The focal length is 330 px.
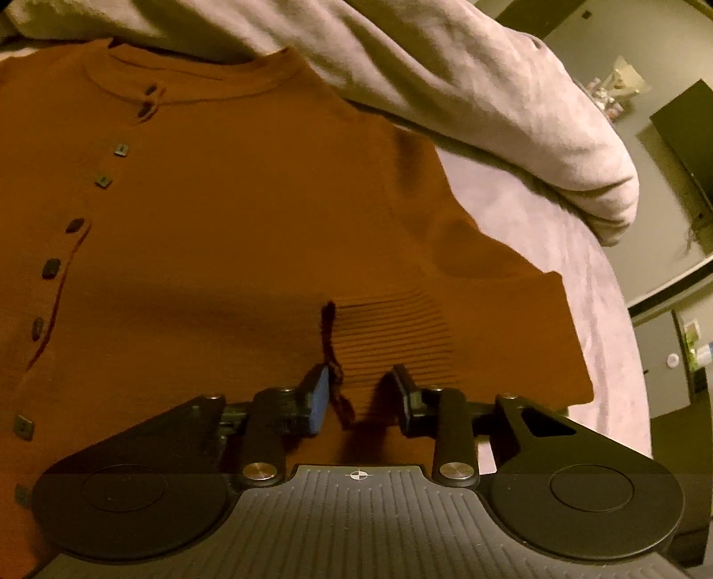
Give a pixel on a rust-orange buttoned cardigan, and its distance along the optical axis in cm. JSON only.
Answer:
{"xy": [245, 201], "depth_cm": 17.8}

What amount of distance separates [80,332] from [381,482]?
0.132 metres

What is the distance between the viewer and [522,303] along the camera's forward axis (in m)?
0.259

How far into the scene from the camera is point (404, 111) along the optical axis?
0.299 m

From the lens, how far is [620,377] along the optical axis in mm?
347

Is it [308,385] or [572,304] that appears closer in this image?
[308,385]

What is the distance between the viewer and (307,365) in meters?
0.155

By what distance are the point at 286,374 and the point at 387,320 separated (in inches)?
2.39

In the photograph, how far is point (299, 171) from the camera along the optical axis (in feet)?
0.686

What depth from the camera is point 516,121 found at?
313 millimetres

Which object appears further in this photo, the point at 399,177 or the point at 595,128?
the point at 595,128

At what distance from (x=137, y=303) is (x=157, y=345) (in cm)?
2.1

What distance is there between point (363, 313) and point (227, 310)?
0.222 ft

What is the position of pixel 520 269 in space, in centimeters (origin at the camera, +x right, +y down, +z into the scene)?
(14.8, -2.2, 27.7)

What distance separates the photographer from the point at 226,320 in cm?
14.2

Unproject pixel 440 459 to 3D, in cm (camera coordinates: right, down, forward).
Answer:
(1.8, 3.6, 6.4)

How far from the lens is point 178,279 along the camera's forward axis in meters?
0.135
